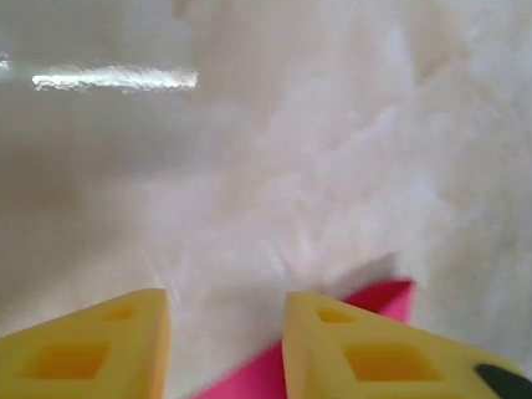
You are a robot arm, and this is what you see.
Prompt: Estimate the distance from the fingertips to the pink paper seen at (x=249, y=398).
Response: About 6.5 centimeters straight-line.

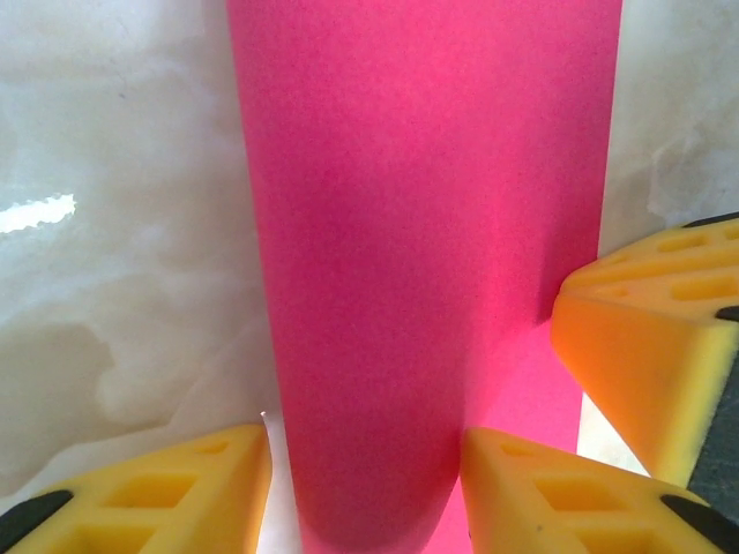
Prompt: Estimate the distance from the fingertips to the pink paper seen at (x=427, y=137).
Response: About 6.2 centimeters straight-line.

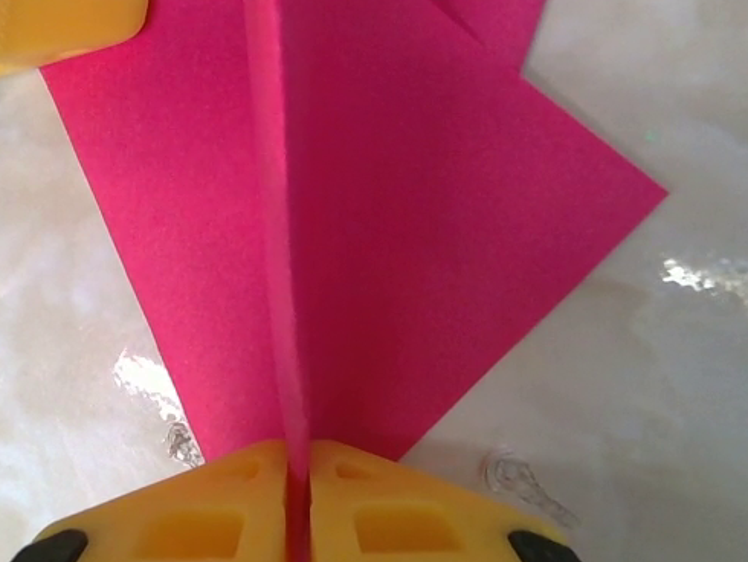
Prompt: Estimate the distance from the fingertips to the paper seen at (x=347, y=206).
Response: About 4.1 centimeters straight-line.

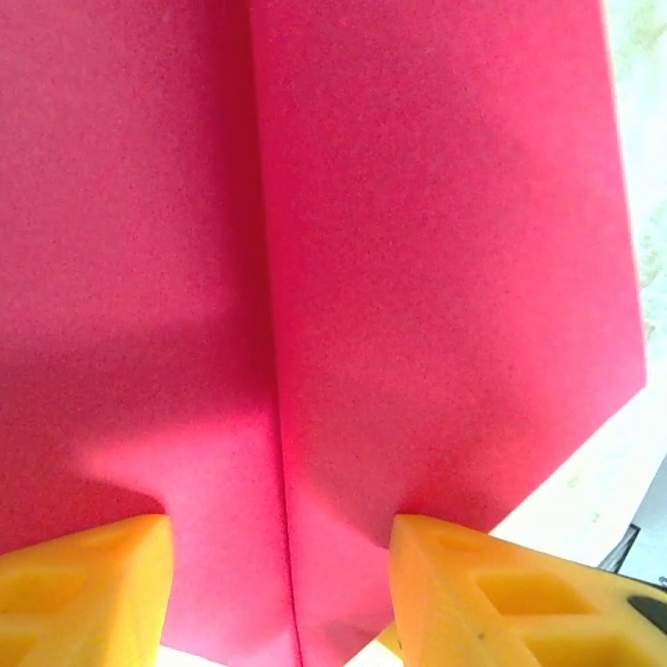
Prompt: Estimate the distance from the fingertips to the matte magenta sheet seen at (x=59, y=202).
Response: About 6.4 centimeters straight-line.

